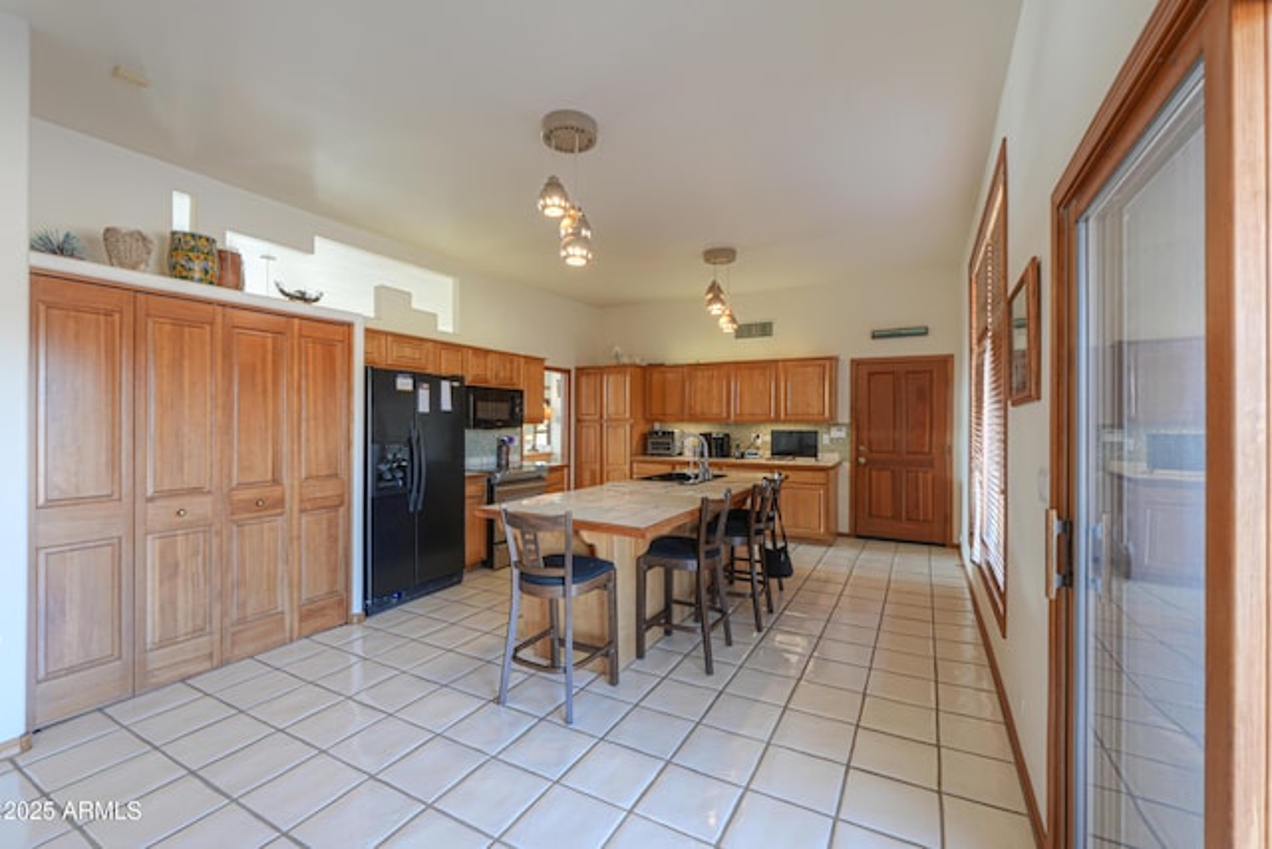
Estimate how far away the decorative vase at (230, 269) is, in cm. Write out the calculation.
Edge pixels: (230, 249), (230, 289)
True size ≈ 23.6 cm
Apparent size = 289 - 249 = 40 px
Focal length ≈ 550 px
Distance = focal length · true size / apparent size = 550 · 23.6 / 40 = 324.5 cm
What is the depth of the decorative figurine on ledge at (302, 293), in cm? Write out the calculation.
Edge pixels: (274, 286), (323, 296)
True size ≈ 34.2 cm
Apparent size = √((323 - 274)² + (296 - 286)²) = 50 px
Distance = focal length · true size / apparent size = 550 · 34.2 / 50 = 376.2 cm
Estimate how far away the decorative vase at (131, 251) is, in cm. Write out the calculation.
Edge pixels: (103, 248), (154, 248)
True size ≈ 27.1 cm
Apparent size = 154 - 103 = 51 px
Distance = focal length · true size / apparent size = 550 · 27.1 / 51 = 292.3 cm
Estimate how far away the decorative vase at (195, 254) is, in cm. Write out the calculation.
Edge pixels: (192, 231), (192, 282)
True size ≈ 28.9 cm
Apparent size = 282 - 231 = 51 px
Distance = focal length · true size / apparent size = 550 · 28.9 / 51 = 311.7 cm
